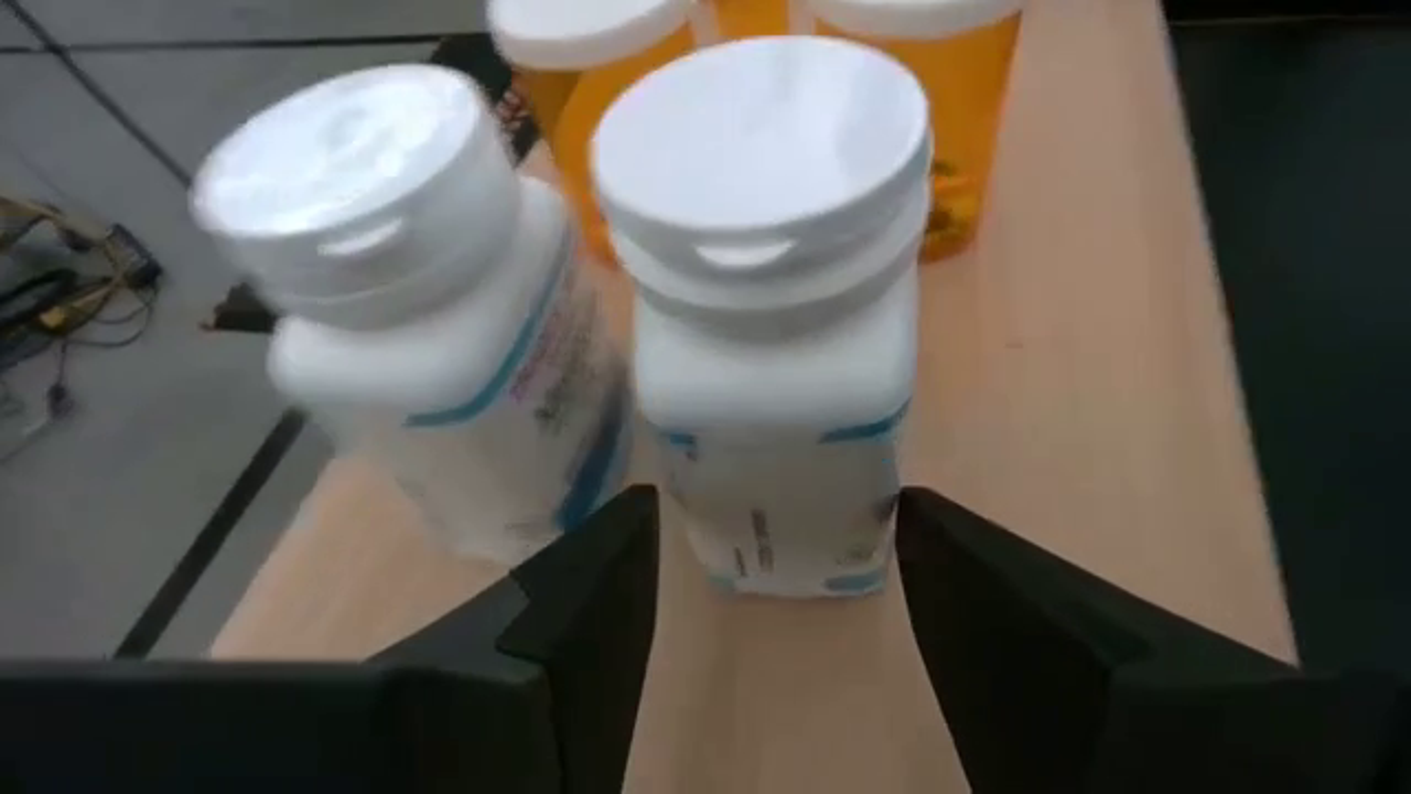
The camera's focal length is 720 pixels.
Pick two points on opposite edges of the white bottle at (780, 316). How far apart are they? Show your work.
Real span ≈ 3.4 cm
Edges: (633, 316), (916, 316)
Span in the image = 916 − 633 = 283 px
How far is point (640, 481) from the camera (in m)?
0.151
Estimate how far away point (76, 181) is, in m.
2.388
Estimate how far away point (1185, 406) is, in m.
0.141
